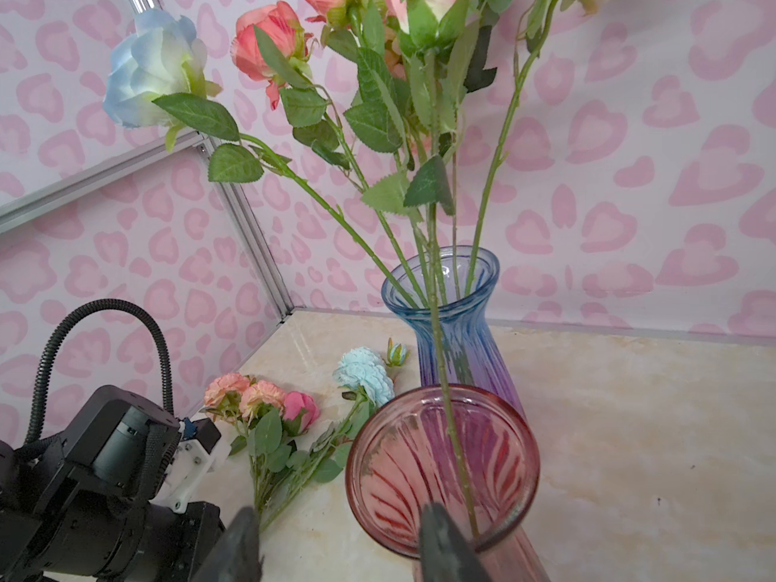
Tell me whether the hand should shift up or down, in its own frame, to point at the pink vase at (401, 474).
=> Down.
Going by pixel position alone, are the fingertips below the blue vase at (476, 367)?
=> Yes.
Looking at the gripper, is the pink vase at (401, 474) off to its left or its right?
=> Right.
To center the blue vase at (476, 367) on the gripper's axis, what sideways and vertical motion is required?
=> 127 mm to the right, 119 mm down.
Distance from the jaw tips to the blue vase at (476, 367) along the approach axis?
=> Approximately 225 mm.
